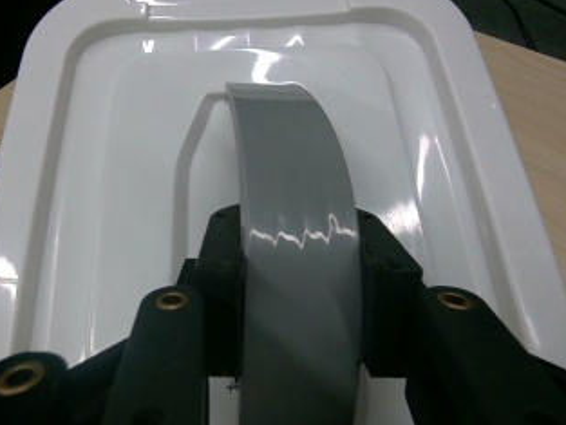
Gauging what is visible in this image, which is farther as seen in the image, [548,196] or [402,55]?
[548,196]

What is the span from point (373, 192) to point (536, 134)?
25.7 cm

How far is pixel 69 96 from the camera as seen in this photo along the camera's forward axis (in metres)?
0.17

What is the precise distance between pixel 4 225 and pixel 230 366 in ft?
0.34

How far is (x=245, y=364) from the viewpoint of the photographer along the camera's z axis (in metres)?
0.08

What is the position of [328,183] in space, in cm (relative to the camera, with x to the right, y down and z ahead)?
(1.0, -0.6, 8.8)

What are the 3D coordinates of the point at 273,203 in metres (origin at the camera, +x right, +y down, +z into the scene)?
(-0.002, -0.002, 0.084)

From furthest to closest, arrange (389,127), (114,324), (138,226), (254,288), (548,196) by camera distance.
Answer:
(548,196), (389,127), (138,226), (114,324), (254,288)

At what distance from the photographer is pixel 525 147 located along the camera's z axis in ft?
1.06

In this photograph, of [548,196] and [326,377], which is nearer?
[326,377]

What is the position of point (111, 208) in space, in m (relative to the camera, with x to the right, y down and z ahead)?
(-0.067, -0.001, 0.148)

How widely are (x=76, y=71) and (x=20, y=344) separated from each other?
125mm

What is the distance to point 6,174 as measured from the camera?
142mm

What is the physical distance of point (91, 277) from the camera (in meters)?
0.13

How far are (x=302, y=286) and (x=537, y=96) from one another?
36.4 centimetres

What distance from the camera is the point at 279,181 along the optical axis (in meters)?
0.09

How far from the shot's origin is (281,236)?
0.08 metres

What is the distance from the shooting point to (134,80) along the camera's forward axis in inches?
6.86

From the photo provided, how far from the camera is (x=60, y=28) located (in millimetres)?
176

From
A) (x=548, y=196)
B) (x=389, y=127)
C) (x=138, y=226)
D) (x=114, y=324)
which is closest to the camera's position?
(x=114, y=324)

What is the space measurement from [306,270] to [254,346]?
0.02 meters

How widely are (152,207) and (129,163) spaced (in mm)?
25

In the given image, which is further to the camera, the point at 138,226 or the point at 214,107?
the point at 214,107
